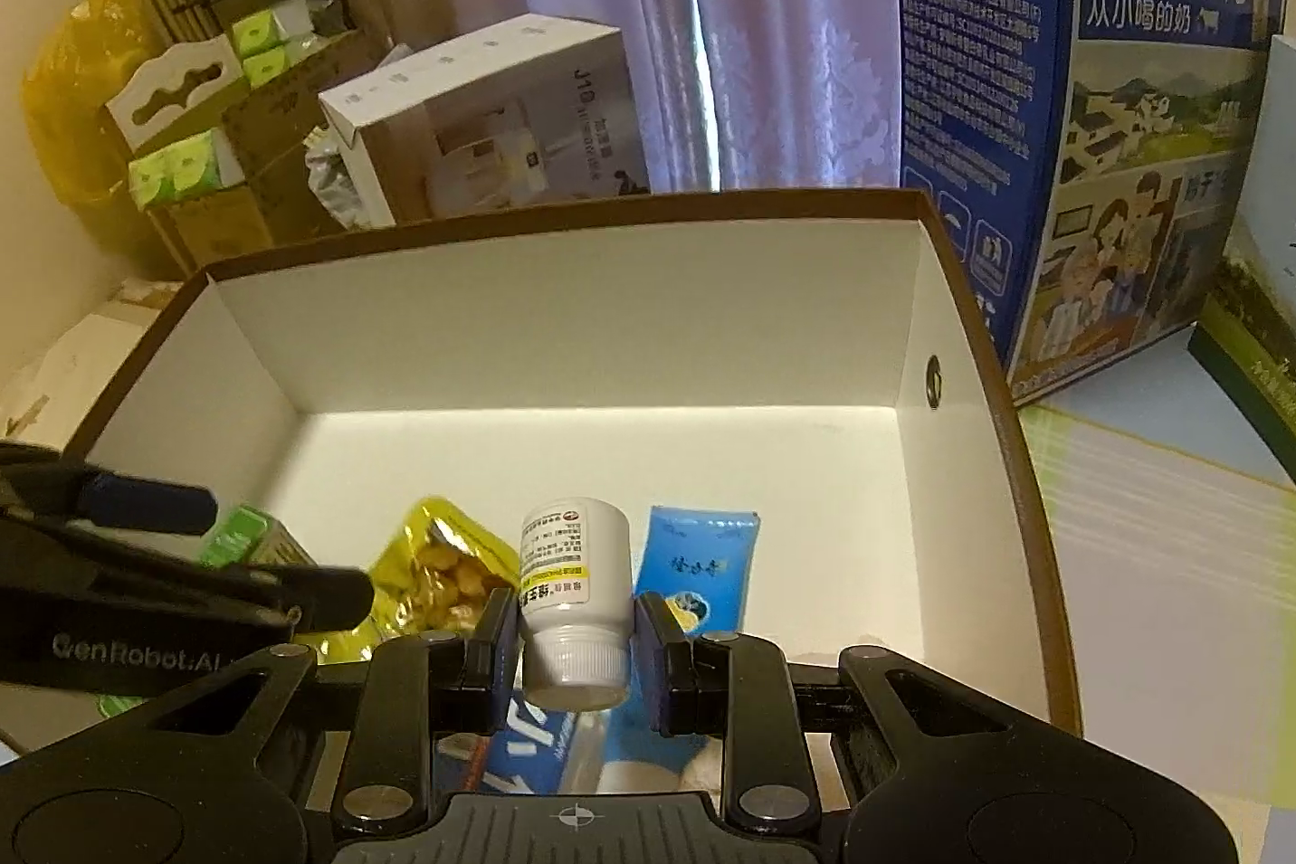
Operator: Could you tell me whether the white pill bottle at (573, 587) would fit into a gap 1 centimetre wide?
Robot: No
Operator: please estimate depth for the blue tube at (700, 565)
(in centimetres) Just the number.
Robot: 26.5
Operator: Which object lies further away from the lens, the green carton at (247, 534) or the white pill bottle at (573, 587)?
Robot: green carton
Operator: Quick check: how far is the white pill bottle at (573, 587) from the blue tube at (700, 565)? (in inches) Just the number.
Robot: 5.6
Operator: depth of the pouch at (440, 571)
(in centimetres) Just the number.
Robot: 27.3
